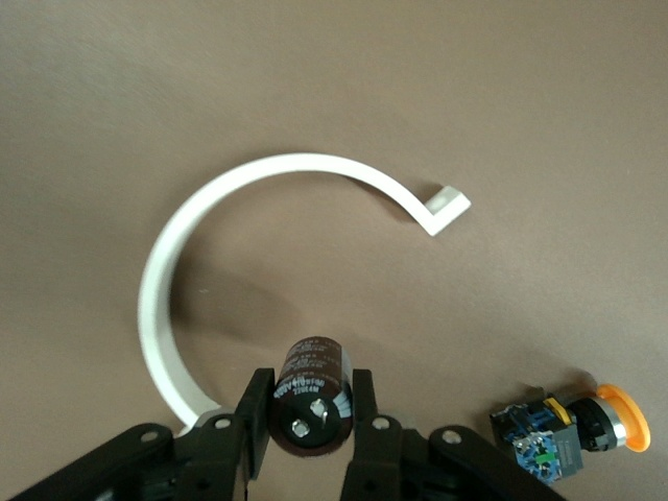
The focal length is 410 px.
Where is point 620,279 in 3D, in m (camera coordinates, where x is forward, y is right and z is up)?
(0.233, 0.165, -0.014)

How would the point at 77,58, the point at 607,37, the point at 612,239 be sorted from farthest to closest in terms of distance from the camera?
the point at 612,239 > the point at 607,37 > the point at 77,58

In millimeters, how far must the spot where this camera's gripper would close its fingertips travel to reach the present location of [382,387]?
75

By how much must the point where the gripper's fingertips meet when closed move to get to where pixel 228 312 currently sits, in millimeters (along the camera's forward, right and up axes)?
(46, -47, 32)

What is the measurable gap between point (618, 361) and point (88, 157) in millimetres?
313

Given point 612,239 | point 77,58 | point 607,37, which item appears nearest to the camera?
point 77,58

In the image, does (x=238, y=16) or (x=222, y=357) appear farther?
(x=222, y=357)

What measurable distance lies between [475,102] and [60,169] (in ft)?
0.67

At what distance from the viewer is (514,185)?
8.53 inches

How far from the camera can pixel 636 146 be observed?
0.718ft

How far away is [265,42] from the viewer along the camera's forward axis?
0.19m

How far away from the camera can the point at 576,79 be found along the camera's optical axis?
210 millimetres

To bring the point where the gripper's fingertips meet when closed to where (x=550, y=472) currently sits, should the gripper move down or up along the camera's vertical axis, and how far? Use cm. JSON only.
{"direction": "down", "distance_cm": 5.5}

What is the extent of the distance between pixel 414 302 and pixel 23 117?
209mm

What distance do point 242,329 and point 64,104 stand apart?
0.14 meters

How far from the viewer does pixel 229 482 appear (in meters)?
0.09

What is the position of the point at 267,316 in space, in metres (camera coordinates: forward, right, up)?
(0.214, -0.037, -0.033)

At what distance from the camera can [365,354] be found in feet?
0.73

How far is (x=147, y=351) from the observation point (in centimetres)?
18.9

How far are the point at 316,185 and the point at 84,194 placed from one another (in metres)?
0.11

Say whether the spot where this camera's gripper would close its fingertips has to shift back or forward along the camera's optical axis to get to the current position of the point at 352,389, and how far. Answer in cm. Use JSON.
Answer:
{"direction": "back", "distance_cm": 1.9}

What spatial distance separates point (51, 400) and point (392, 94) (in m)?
0.23

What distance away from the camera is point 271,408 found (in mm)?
138

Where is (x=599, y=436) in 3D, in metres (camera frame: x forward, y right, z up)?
(0.213, 0.140, -0.097)

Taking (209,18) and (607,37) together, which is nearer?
(209,18)

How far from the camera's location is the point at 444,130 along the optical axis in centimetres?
20.7
